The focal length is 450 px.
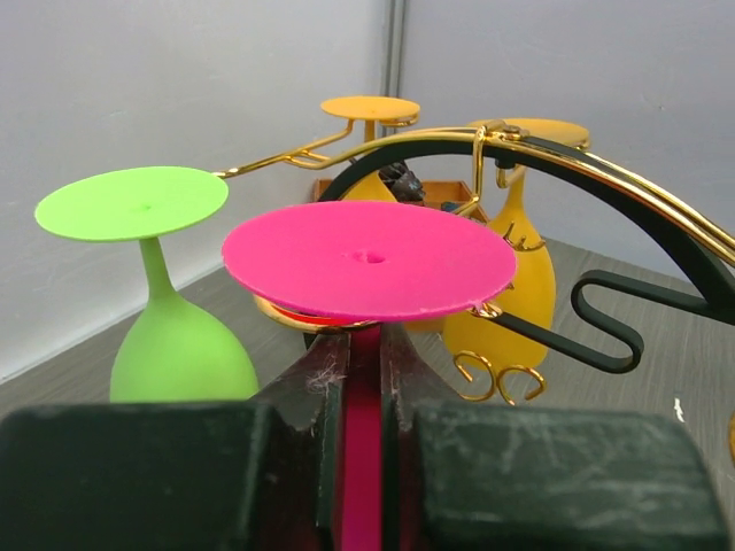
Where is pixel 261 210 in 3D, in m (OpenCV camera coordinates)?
(-0.163, -0.102, 0.687)

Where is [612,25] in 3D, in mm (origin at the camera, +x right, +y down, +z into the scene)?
(340, -350, 617)

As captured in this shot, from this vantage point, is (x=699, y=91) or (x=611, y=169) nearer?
(x=611, y=169)

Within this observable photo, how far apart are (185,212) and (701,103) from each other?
2.289 feet

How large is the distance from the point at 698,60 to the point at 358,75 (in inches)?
19.25

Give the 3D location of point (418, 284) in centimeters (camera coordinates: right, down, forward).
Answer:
(1.2, 0.2, 10.4)

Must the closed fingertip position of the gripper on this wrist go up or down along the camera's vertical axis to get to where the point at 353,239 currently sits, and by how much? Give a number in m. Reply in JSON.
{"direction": "up", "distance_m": 0.027}

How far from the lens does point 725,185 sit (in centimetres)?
61.8

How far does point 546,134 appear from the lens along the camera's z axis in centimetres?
27.5

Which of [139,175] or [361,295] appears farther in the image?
[139,175]

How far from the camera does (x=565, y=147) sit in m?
0.182

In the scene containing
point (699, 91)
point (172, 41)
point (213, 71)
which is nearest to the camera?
point (172, 41)

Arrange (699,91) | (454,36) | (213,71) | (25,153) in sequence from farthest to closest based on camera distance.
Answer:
(454,36)
(699,91)
(213,71)
(25,153)

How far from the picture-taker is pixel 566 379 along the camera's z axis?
47.1 centimetres

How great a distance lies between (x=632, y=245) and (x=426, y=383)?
757 mm

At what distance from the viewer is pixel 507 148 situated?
0.191 m

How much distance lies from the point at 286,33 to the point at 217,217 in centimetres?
26.8

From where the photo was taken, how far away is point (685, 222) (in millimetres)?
166

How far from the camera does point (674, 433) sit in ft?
0.108

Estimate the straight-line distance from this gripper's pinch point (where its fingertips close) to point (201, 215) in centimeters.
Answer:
8.4

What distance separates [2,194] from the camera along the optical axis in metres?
0.408

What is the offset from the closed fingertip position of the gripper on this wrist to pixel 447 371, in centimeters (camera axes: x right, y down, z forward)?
(8.6, 8.2, 32.4)

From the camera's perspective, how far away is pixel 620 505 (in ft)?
0.097

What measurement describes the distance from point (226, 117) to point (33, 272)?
0.937 feet

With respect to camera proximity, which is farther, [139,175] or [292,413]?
[139,175]

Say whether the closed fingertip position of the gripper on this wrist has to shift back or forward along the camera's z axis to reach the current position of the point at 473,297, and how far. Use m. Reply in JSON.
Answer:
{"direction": "back", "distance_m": 0.052}

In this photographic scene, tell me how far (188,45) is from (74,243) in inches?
10.00
